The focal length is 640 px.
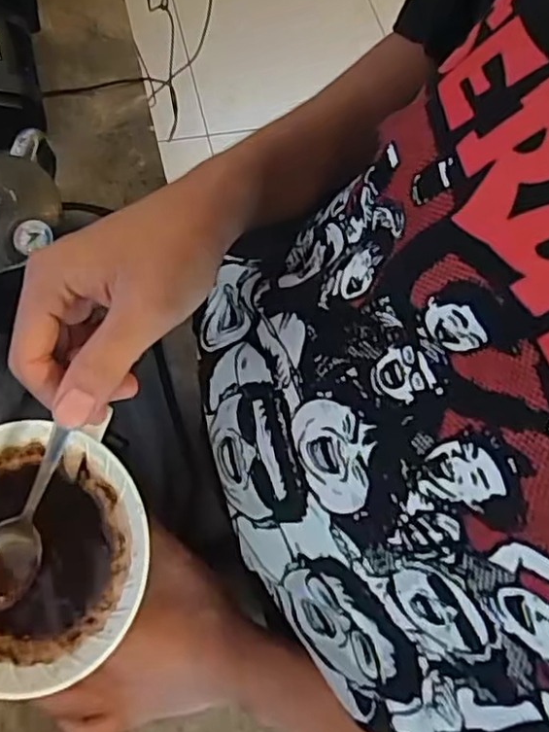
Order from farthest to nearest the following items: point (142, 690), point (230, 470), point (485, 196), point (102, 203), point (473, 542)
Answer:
point (102, 203), point (142, 690), point (230, 470), point (473, 542), point (485, 196)

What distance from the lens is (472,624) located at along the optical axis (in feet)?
0.893

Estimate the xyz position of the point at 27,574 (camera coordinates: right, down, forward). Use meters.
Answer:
(-0.124, 0.099, 0.332)

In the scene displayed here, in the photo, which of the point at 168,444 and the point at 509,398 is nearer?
the point at 509,398

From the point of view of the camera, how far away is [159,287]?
10.78 inches

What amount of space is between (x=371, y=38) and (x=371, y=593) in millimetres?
2156

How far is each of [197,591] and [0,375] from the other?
0.211m

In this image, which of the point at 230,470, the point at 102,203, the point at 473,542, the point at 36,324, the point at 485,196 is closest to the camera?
the point at 485,196

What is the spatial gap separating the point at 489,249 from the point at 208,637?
32.9cm

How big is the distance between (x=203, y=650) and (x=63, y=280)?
279mm

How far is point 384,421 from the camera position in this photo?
0.895 feet

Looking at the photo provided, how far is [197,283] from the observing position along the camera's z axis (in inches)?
11.15

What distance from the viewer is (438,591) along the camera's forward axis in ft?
0.917

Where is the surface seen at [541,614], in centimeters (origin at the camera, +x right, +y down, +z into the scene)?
(7.7, 7.0, 24.0)

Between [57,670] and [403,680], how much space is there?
0.494 feet

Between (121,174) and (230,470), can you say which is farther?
(121,174)

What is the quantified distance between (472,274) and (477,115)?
53mm

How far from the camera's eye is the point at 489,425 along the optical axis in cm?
23.3

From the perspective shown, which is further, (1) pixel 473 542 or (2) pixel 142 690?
(2) pixel 142 690

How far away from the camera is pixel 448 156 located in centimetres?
22.6

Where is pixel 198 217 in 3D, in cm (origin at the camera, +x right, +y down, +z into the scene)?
(-3.5, -6.9, 28.6)

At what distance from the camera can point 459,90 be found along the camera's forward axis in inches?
8.95

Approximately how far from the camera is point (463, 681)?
0.297m
